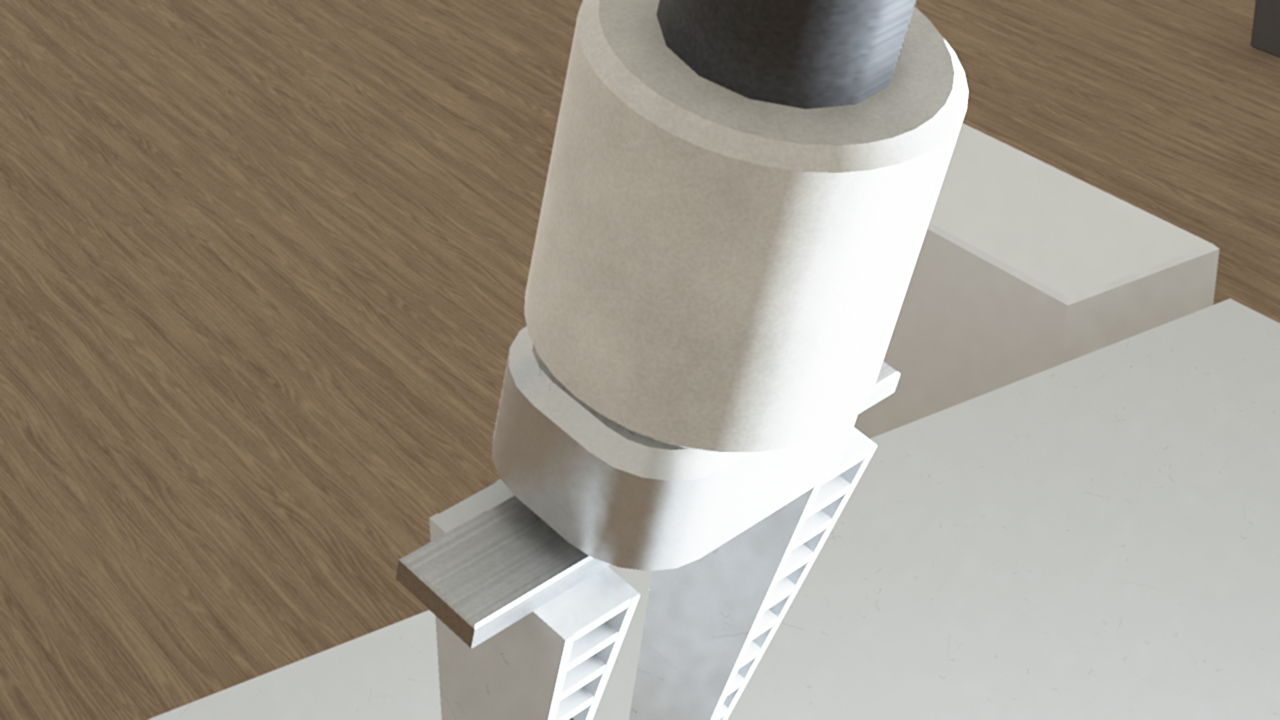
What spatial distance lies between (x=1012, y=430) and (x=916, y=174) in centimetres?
97.2

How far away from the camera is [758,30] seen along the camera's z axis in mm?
337

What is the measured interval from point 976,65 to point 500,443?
329.4cm

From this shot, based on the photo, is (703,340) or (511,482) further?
(511,482)

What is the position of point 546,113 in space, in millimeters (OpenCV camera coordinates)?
(-147, -388, 3479)

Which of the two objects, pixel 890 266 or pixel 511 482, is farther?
pixel 511 482

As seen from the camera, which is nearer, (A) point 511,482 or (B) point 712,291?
(B) point 712,291

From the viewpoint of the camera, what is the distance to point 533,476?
395 millimetres

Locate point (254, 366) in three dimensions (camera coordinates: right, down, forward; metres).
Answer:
(-0.487, 0.008, 2.791)

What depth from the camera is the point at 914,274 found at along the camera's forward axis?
1.853 meters

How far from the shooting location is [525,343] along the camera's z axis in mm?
395

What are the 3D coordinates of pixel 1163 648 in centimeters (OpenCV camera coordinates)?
(26.5, 14.6, 111.6)

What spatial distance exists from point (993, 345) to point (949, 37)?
201.4cm

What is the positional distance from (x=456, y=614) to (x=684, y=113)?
101mm

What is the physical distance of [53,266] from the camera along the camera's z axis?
3053mm

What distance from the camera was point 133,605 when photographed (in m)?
2.345

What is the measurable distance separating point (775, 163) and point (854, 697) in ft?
2.559

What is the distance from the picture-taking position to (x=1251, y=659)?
1.106 m

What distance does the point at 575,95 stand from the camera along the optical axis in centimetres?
35.7

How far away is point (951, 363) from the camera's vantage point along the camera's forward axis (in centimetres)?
184.6

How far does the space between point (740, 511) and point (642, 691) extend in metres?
0.114
